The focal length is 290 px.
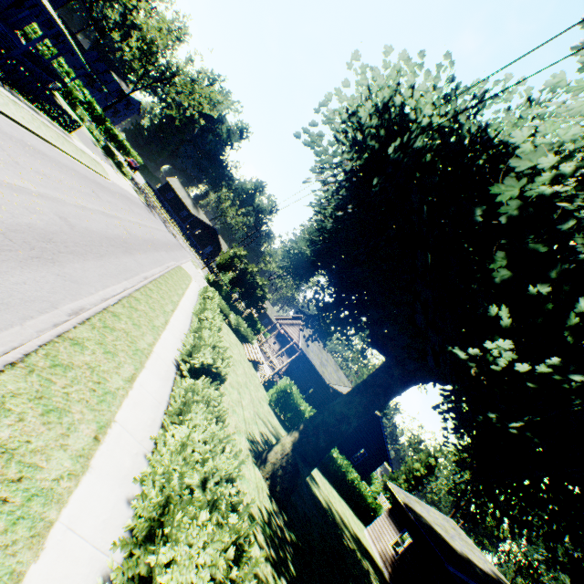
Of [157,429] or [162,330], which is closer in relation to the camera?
[157,429]

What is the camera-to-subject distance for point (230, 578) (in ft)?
14.2

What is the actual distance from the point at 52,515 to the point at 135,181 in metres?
52.9

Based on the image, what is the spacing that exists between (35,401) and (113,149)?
5903cm

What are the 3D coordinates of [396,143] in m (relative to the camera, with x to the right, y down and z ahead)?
(2.31, -3.28, 6.47)

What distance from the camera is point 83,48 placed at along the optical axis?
66.2 meters

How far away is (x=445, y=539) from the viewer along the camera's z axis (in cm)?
1855

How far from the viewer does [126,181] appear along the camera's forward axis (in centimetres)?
3556

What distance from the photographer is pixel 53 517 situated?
3.67 meters

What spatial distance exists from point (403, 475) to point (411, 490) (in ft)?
8.38

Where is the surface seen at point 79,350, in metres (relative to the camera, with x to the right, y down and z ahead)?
(-4.57, 1.27, 6.29)

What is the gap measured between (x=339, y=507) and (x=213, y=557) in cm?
1964

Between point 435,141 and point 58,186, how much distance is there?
48.0 feet

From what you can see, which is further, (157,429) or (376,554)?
(376,554)

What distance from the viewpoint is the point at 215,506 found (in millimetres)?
4957

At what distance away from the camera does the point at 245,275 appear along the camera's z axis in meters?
43.9

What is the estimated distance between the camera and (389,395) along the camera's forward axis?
11.8 metres

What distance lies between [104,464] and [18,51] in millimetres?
28137

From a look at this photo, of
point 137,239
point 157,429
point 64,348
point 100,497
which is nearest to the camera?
point 100,497

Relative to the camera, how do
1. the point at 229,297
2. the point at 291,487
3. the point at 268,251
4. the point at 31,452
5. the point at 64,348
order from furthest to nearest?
the point at 268,251 → the point at 229,297 → the point at 291,487 → the point at 64,348 → the point at 31,452

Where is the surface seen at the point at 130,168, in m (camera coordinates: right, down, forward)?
(-31.49, -24.18, 57.09)

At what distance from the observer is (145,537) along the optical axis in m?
4.30

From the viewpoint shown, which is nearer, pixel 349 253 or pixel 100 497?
pixel 100 497
